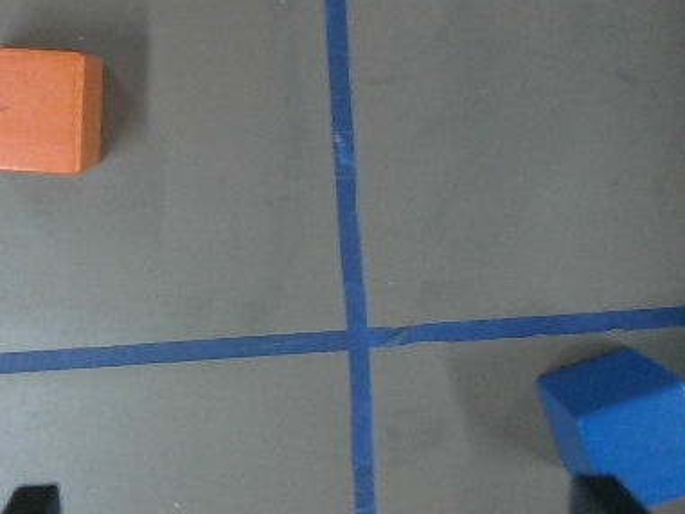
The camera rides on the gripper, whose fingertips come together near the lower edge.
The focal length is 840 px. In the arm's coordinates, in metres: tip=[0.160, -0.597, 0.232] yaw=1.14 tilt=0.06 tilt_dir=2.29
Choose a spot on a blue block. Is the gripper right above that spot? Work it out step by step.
Blue block: pixel (622, 414)
Spot straight below the gripper: (267, 297)
Offset right in the picture ~ 0.146 m
Offset up in the picture ~ -0.045 m
Picture right, in the arm's axes = (cos(yaw), sin(yaw)) = (cos(1.14), sin(1.14)) = (0.418, 0.909)
Picture up, in the arm's axes = (-sin(yaw), cos(yaw)) = (-0.909, 0.418)
Move = offset right * picture right + offset up * picture up = 0.146 * (0.418, 0.909) + (-0.045) * (-0.909, 0.418) = (0.102, 0.114) m
Goal = tip + move = (0.160, -0.597) + (0.102, 0.114) = (0.262, -0.483) m
Distance to move = sqrt(0.102**2 + 0.114**2) = 0.153 m
Lined up (within 0.02 m)? 0.153 >= 0.02, so no
